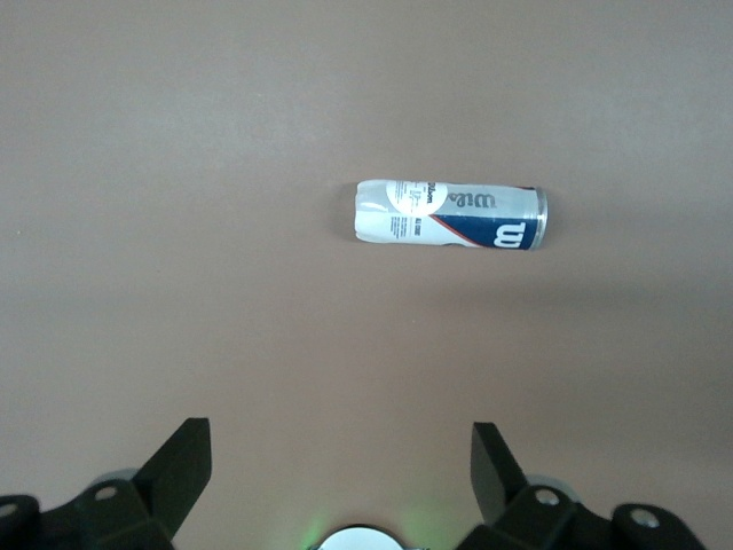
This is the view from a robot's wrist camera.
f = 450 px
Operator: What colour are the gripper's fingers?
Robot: The gripper's fingers are black.
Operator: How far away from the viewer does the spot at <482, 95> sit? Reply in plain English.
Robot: Along the camera's viewing axis, the spot at <482, 95> is 53.3 centimetres out.
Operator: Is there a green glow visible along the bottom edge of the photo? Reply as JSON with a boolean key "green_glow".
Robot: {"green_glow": true}
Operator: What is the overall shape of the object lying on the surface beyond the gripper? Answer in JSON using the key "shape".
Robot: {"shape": "cylinder"}
